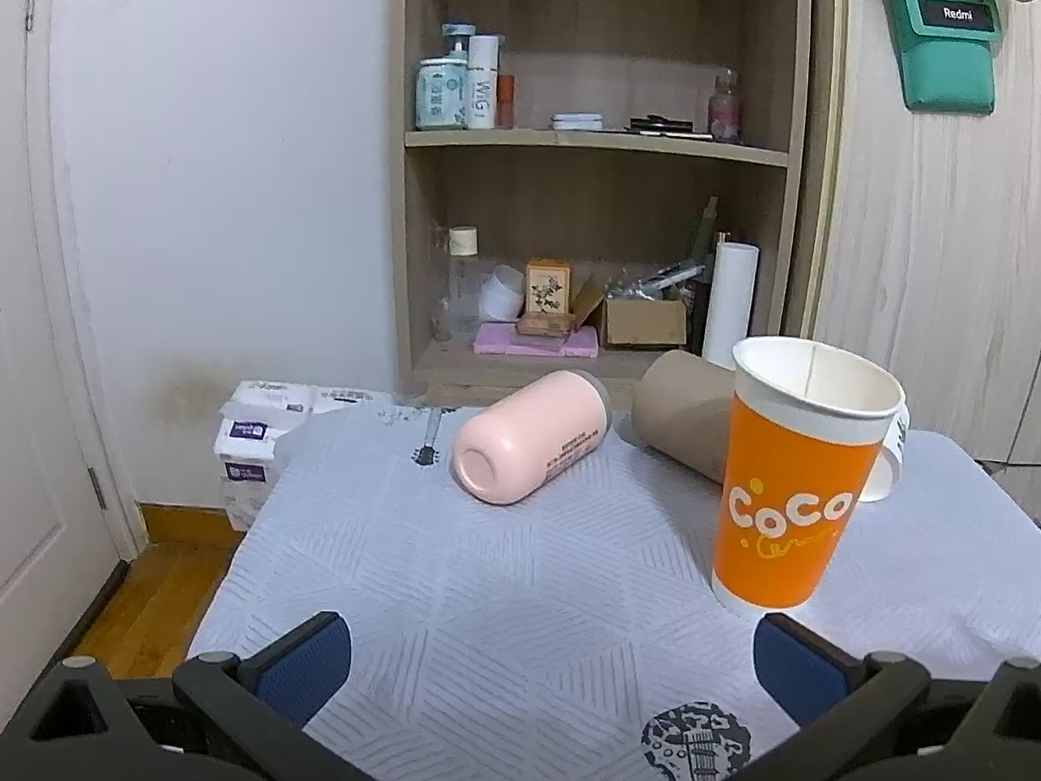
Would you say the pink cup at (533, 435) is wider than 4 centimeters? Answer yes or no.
Yes
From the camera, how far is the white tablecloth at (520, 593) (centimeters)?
33.1 centimeters
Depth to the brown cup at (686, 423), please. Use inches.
16.5 inches
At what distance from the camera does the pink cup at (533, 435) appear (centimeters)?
38.7 centimeters
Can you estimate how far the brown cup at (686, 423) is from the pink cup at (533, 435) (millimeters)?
108 millimeters
